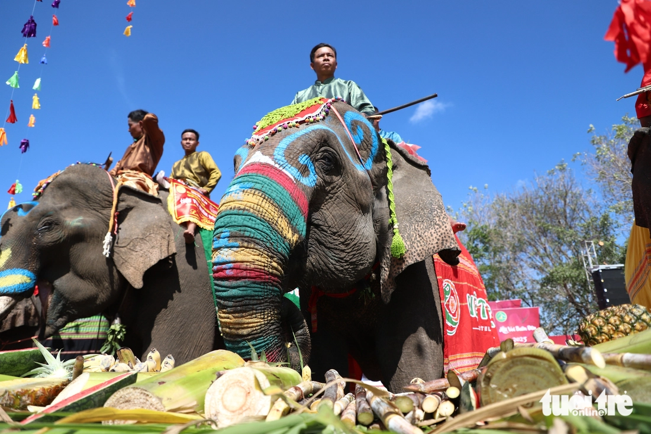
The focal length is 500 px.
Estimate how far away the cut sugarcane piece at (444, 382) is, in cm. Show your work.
Opposite edges: (403, 388), (486, 368)
True size ≈ 25.5 cm
Size in the image = √((486 - 403)² + (388 - 368)²) = 85 px
Distance = focal length · true size / size in the image = 500 · 25.5 / 85 = 150.0 cm
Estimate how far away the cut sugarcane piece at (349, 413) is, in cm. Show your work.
Opposite edges: (353, 400), (353, 426)
True size ≈ 7.3 cm
Size in the image = 426 - 400 = 26 px
Distance = focal length · true size / size in the image = 500 · 7.3 / 26 = 140.4 cm
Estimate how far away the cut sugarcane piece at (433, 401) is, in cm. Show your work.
Opposite edges: (439, 392), (426, 412)
True size ≈ 6.7 cm
Size in the image = √((439 - 426)² + (412 - 392)²) = 24 px
Distance = focal length · true size / size in the image = 500 · 6.7 / 24 = 139.6 cm
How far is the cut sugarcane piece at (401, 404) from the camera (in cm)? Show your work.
Opposite edges: (397, 396), (411, 410)
True size ≈ 5.4 cm
Size in the image = √((411 - 397)² + (410 - 396)²) = 20 px
Distance = focal length · true size / size in the image = 500 · 5.4 / 20 = 135.0 cm
